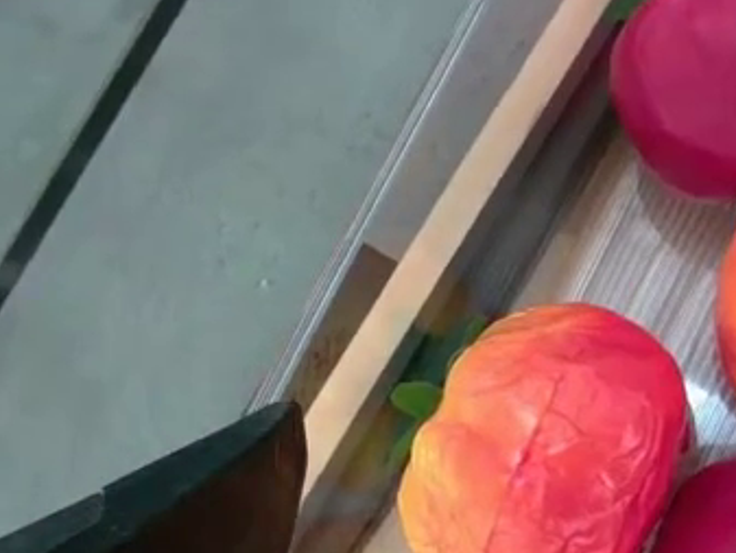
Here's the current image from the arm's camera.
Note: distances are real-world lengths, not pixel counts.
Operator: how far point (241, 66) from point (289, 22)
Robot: around 0.129 m
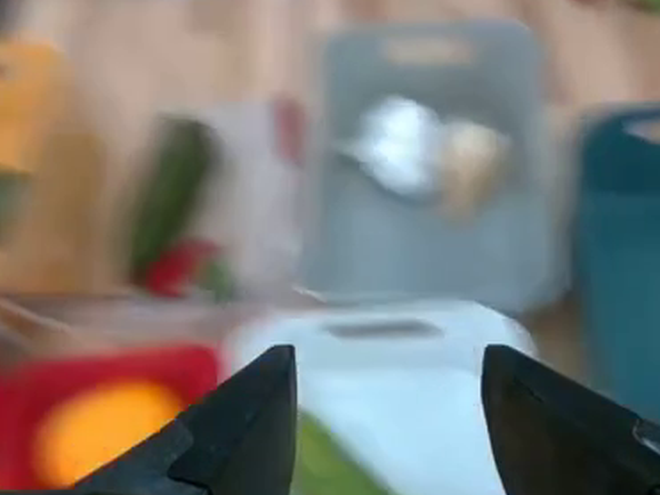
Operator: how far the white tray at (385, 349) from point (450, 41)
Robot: around 0.205 m
